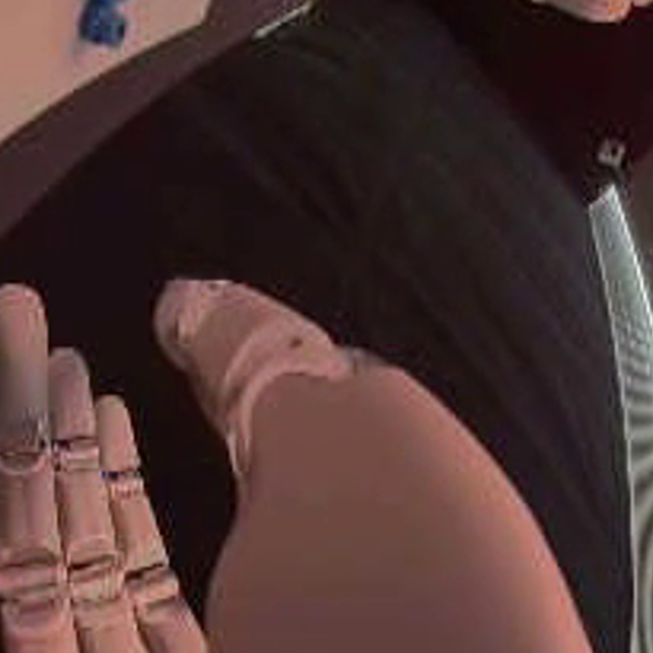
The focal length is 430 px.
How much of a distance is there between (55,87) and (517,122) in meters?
2.96

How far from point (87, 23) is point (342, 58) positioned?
1567 mm

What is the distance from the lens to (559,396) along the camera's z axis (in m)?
1.52

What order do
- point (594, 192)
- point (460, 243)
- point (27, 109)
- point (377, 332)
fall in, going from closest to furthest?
1. point (27, 109)
2. point (377, 332)
3. point (460, 243)
4. point (594, 192)

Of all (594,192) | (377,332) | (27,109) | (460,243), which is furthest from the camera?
(594,192)

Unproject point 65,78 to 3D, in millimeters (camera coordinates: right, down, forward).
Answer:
(-141, -125, 211)

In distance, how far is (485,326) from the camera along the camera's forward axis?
53.97 inches

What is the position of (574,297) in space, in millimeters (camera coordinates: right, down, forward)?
(1242, -172, 2034)

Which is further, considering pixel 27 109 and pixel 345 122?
pixel 345 122

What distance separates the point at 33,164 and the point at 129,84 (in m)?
0.10

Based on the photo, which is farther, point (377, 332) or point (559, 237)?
point (559, 237)

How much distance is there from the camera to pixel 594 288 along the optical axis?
7.625ft

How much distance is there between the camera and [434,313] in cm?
123.6

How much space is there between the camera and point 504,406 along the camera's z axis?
1271mm

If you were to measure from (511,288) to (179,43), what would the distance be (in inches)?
58.50

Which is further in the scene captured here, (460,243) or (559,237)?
(559,237)

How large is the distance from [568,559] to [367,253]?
0.99 meters

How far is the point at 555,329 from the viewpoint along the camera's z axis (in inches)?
67.83

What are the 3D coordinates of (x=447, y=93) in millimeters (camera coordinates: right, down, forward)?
(611, -933, 2073)

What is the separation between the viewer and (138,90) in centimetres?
33.1

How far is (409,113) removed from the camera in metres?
1.72

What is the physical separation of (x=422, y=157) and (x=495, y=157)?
0.70 meters

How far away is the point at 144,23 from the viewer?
0.26 metres
